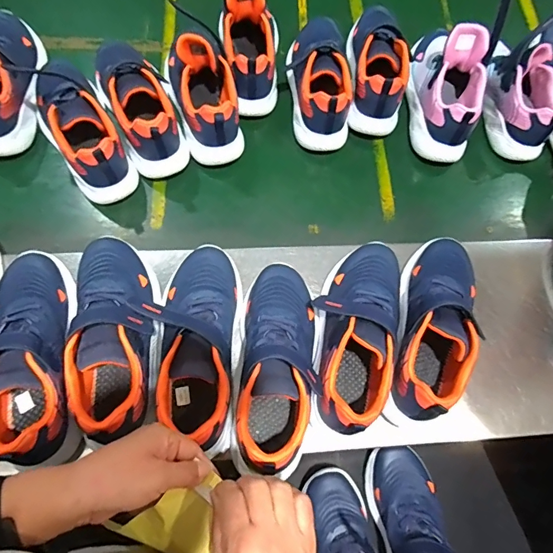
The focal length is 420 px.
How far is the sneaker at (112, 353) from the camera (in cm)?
47.0
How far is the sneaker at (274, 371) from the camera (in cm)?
46.8
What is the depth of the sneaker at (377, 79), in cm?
67.0
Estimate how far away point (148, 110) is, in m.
0.572
